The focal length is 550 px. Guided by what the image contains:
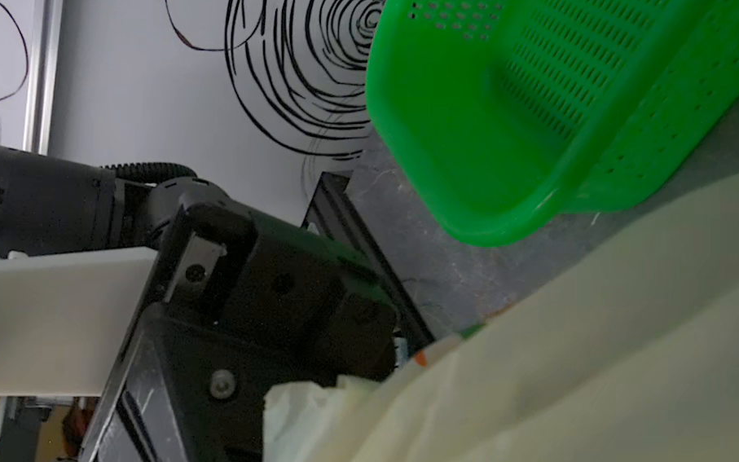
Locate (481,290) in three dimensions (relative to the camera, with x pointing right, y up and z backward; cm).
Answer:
(8.1, -4.6, -47.4)

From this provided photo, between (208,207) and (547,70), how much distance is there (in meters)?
0.375

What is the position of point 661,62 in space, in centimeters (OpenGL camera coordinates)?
(11.1, 6.1, -27.6)

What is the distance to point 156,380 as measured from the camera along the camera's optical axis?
4.77 inches

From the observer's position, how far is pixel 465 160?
1.384ft

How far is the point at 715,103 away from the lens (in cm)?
33.8

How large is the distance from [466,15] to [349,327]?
39.4cm

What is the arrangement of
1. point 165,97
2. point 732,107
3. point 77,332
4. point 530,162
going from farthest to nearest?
point 165,97
point 530,162
point 732,107
point 77,332

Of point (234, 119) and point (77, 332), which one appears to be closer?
point (77, 332)

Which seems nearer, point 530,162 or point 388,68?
point 530,162

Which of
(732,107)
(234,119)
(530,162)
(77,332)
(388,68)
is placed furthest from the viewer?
(234,119)

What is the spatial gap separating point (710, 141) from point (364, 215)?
1.179ft

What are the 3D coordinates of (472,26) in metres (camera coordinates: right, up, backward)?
(0.072, 0.150, -0.503)

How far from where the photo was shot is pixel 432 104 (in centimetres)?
48.4

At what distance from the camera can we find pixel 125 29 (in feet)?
1.978

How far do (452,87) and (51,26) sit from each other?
42.1 cm

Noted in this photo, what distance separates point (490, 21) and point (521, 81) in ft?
0.186

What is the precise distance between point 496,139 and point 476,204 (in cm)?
10.7

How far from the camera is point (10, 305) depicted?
0.403 feet

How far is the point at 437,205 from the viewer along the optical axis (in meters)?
0.376

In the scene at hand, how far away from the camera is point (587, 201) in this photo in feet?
1.142

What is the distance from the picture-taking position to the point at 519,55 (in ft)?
1.625
